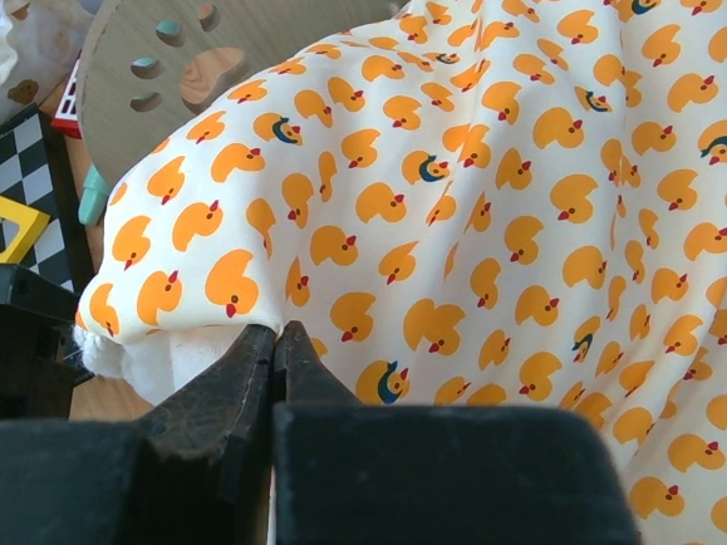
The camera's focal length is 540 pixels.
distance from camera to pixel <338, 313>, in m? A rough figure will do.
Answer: 0.17
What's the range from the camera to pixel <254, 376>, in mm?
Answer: 98
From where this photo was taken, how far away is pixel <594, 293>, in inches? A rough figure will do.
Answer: 8
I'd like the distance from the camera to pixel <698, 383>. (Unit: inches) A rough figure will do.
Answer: 9
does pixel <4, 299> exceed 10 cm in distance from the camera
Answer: yes
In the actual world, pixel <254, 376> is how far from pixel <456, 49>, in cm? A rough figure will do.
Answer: 19
